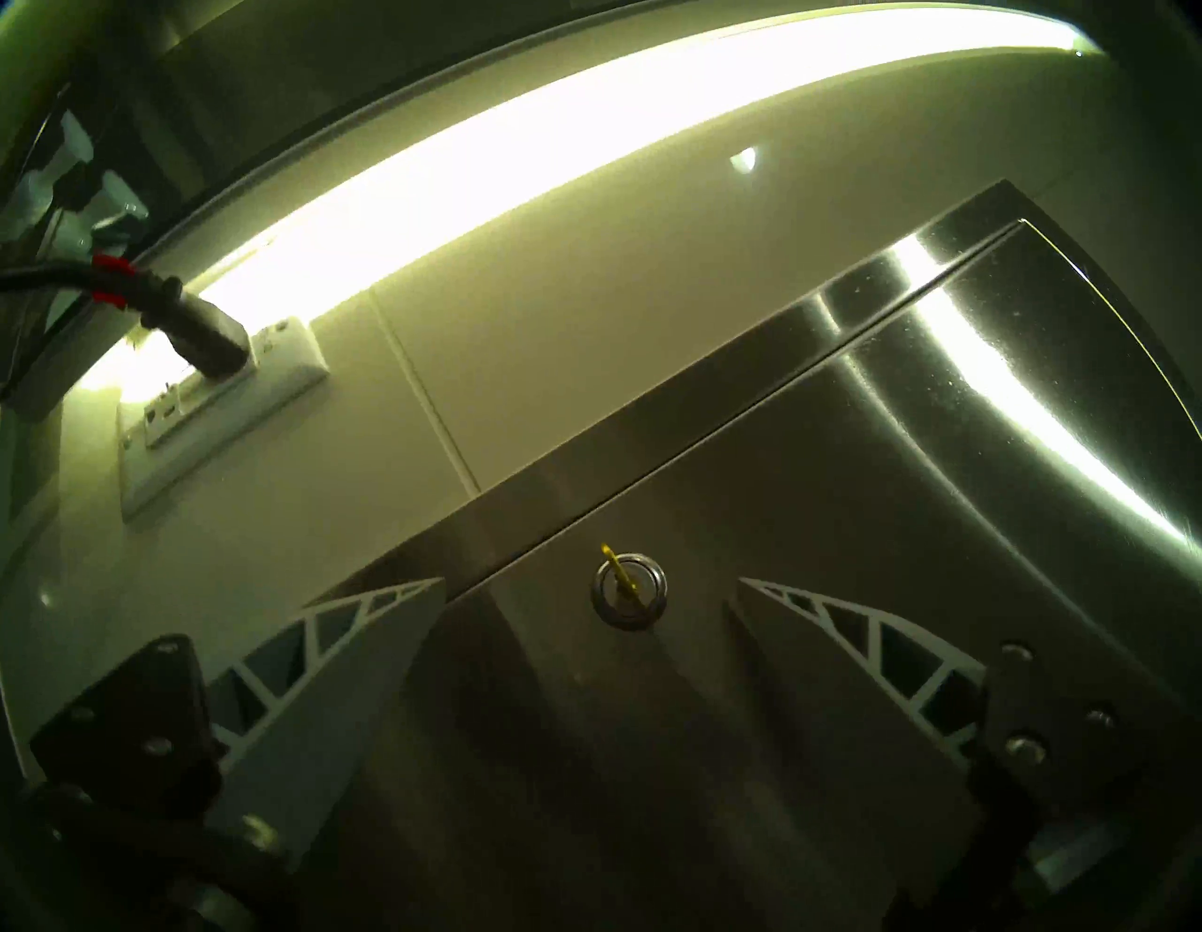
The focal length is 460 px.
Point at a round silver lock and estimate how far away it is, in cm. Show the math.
Pixel: (632, 603)
Endpoints: (622, 629), (636, 553)
Apparent span = √((636 - 622)² + (629 - 553)²) = 77 px
Physical span ≈ 2.3 cm
Distance = focal length · physical span / apparent span = 460 · 2.3 / 77 = 13.7 cm
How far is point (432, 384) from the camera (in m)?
0.18
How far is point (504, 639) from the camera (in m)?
0.13
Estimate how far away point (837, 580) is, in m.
0.13
